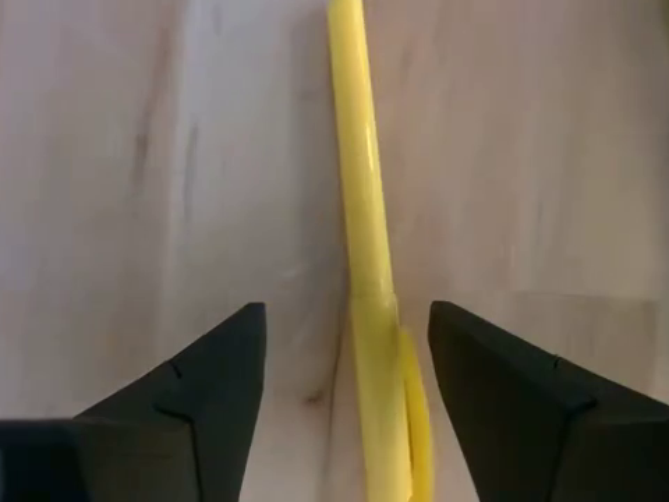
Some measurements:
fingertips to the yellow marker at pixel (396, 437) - 2.7 centimetres
